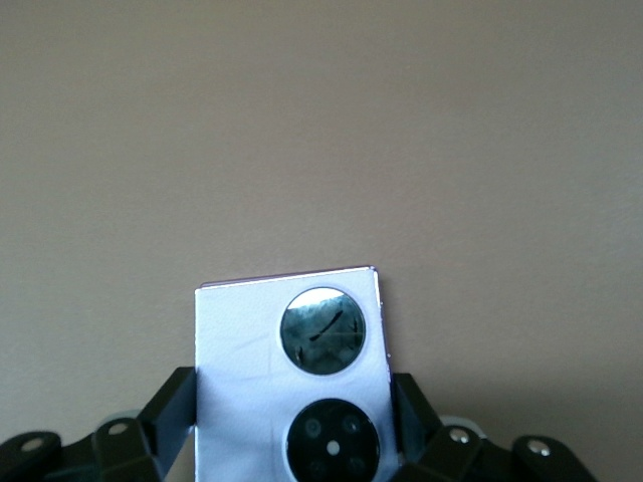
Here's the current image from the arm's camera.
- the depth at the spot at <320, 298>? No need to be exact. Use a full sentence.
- The spot at <320, 298> is at a depth of 0.15 metres.
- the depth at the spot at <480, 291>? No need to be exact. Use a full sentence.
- The spot at <480, 291> is at a depth of 0.16 metres.
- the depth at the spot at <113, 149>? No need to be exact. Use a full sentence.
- The spot at <113, 149> is at a depth of 0.20 metres.
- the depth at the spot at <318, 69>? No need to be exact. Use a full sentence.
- The spot at <318, 69> is at a depth of 0.20 metres.
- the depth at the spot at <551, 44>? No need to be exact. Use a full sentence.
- The spot at <551, 44> is at a depth of 0.19 metres.
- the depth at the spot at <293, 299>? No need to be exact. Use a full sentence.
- The spot at <293, 299> is at a depth of 0.15 metres.
